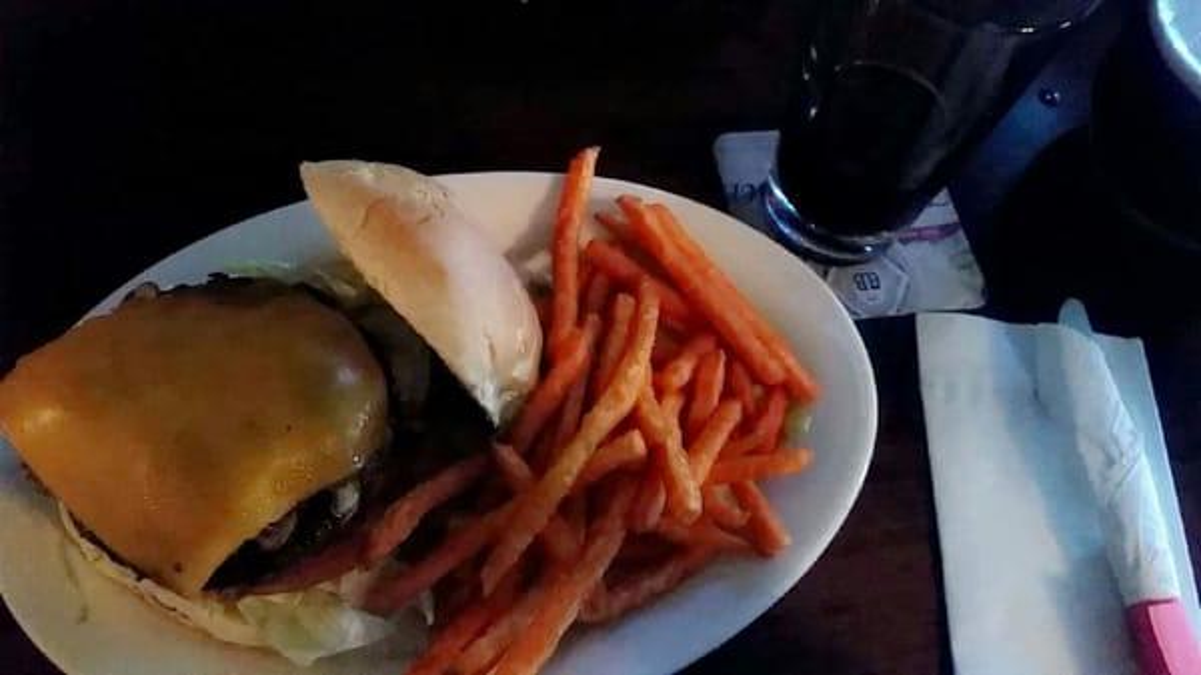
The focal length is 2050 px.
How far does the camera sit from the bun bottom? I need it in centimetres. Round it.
About 60 centimeters
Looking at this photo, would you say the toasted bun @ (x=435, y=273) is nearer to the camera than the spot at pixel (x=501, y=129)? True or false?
True
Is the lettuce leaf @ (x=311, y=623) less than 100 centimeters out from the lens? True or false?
True
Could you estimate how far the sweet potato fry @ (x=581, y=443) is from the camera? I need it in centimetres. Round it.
About 62 centimeters
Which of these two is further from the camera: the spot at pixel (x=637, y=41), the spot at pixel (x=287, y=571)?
The spot at pixel (x=637, y=41)
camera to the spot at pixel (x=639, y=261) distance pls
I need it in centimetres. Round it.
About 69 centimeters
